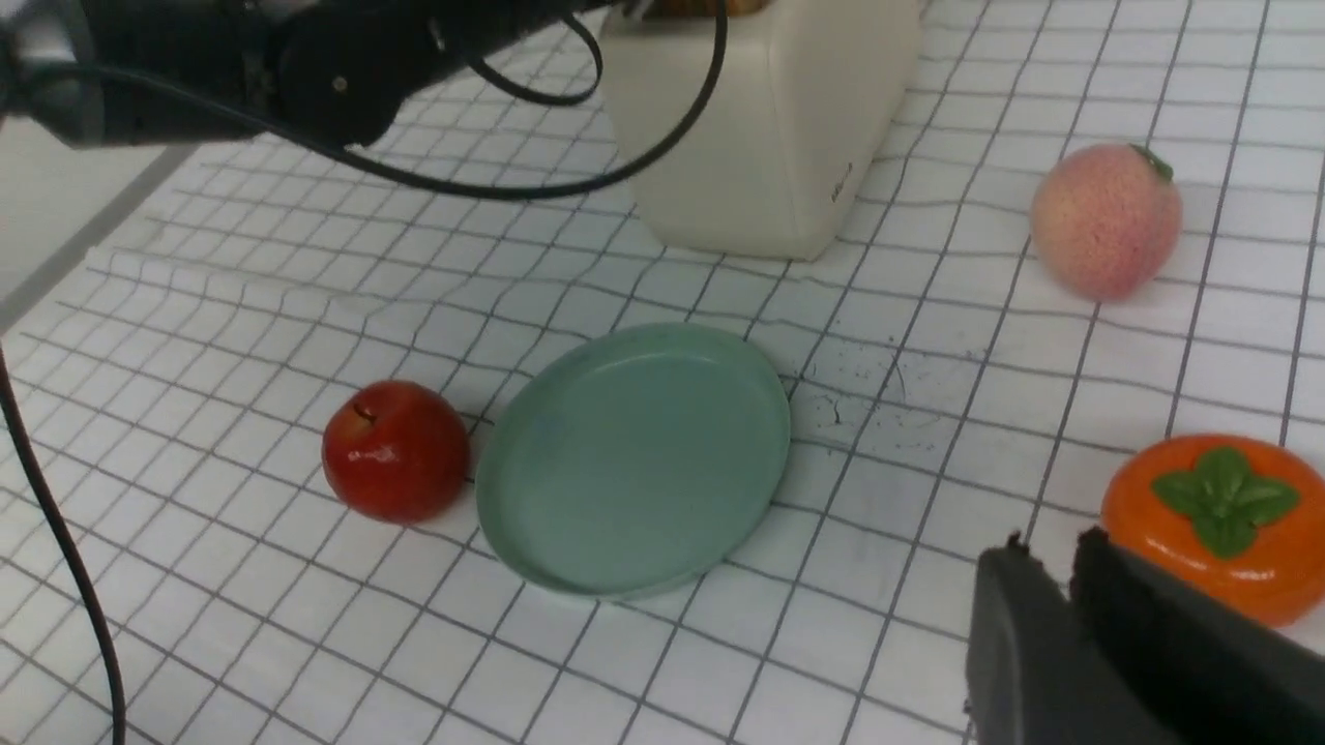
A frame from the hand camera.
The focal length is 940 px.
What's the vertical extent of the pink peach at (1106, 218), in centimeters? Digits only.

7.6

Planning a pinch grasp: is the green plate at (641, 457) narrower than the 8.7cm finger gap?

no

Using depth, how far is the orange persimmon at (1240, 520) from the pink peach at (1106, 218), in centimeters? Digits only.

17.7

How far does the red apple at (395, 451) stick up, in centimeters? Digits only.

7.0

